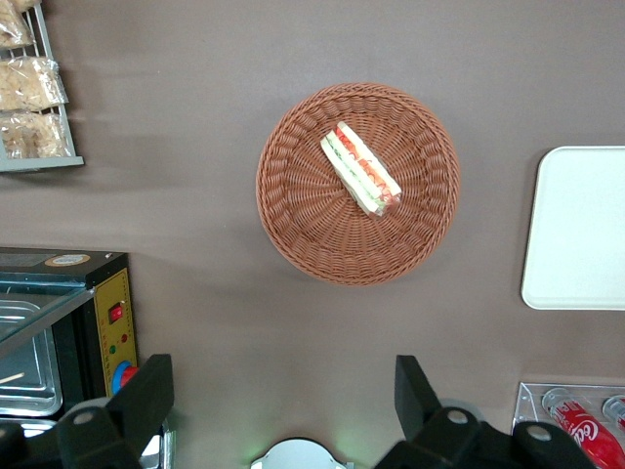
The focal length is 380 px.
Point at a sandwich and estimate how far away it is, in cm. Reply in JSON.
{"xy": [360, 168], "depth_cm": 49.5}
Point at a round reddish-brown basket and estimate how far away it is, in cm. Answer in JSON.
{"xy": [294, 215], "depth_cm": 60.2}
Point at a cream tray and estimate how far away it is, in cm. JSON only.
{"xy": [577, 229], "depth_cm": 59.6}
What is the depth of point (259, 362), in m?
0.684
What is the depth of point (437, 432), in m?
0.098
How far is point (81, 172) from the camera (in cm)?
61.2
